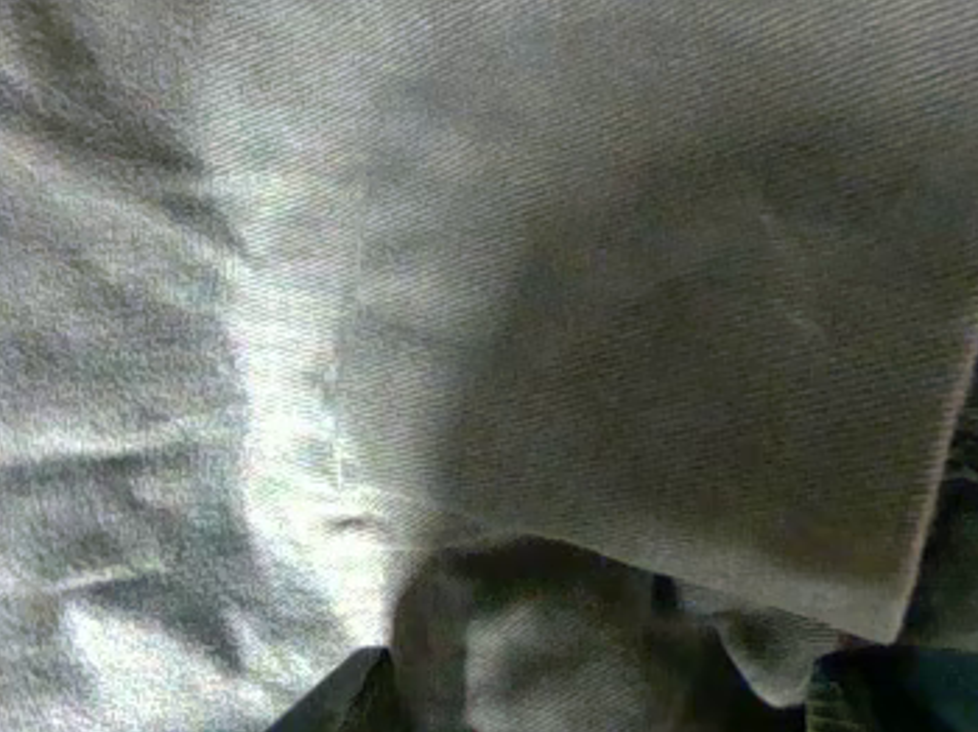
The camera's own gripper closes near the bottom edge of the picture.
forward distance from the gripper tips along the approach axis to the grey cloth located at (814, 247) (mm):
5
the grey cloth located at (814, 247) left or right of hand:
right
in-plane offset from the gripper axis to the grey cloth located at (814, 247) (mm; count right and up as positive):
[19, 49]
